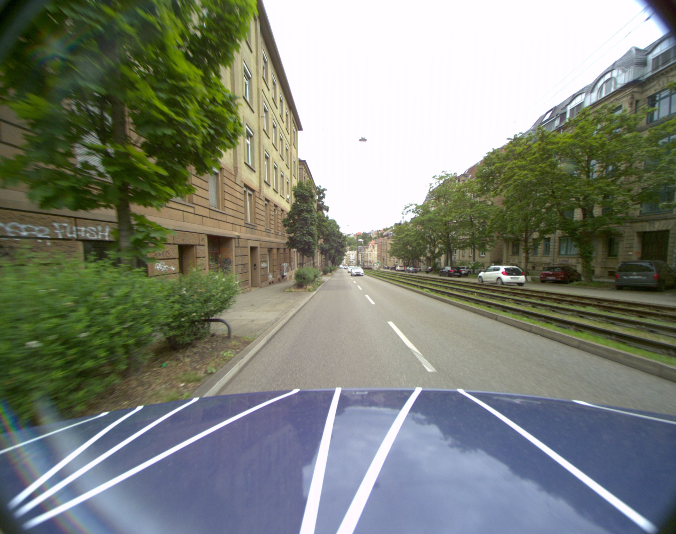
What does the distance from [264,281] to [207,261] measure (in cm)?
546

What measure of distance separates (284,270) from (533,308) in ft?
54.3

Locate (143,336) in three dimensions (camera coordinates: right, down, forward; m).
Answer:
(-1.81, 0.62, 2.19)

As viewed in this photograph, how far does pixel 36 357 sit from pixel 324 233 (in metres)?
17.3

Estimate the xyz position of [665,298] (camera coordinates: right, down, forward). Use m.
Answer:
(14.64, 1.28, 10.64)

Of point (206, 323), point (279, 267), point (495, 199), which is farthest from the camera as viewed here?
point (495, 199)

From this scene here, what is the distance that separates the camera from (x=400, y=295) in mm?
11362

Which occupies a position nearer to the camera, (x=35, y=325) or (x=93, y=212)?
(x=35, y=325)

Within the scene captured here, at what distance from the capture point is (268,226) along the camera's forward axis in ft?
57.7

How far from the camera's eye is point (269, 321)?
6606mm

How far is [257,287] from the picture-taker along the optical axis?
14.8m

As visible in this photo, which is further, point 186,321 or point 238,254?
point 238,254

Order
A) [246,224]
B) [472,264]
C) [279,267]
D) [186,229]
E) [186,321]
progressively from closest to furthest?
[186,321] → [186,229] → [246,224] → [279,267] → [472,264]

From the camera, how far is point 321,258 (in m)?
59.5

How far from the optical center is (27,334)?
1518 millimetres

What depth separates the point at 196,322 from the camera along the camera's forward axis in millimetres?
3216

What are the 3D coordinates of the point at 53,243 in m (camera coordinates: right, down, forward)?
(-5.10, -0.46, 4.23)

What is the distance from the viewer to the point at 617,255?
781 inches

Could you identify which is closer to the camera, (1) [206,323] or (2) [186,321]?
(2) [186,321]

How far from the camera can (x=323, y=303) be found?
34.8ft

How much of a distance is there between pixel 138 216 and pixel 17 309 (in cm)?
112

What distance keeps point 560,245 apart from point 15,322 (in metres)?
35.3

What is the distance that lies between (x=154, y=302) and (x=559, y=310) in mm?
9827
